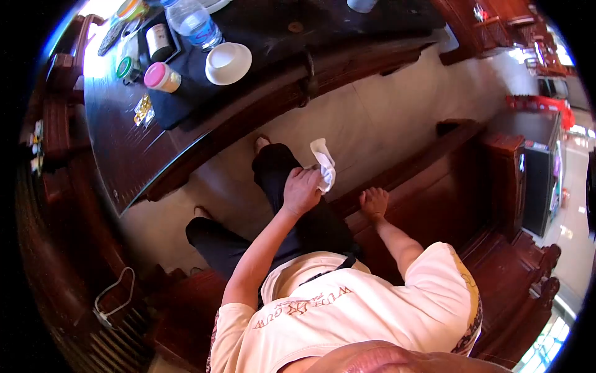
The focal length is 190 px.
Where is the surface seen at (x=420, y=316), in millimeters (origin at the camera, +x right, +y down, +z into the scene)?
(116, 127, 144)

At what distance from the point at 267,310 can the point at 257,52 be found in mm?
496

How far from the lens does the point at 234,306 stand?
0.899ft

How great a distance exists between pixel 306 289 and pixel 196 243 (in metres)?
0.449

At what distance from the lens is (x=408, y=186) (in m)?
0.652

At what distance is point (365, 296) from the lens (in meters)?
0.214

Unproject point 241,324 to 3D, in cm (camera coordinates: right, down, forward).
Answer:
(-11.0, 21.0, 24.3)

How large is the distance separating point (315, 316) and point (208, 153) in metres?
0.633

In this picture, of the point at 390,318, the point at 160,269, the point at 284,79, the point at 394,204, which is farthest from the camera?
the point at 160,269

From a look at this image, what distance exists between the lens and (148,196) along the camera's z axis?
551 mm

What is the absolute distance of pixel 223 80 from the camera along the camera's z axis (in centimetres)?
31.7

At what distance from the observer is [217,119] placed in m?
0.386

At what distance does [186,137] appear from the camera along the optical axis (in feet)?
1.219

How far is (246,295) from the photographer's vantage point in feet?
1.032

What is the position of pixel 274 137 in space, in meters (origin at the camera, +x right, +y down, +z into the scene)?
(-0.185, -0.307, 0.982)

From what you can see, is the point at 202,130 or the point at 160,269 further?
the point at 160,269

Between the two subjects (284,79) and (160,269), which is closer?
(284,79)

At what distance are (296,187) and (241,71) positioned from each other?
0.954 ft

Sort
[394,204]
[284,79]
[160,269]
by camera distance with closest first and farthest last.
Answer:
[284,79], [394,204], [160,269]

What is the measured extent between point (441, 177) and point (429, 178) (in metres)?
0.085

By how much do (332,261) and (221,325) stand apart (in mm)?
288

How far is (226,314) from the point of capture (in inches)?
10.03
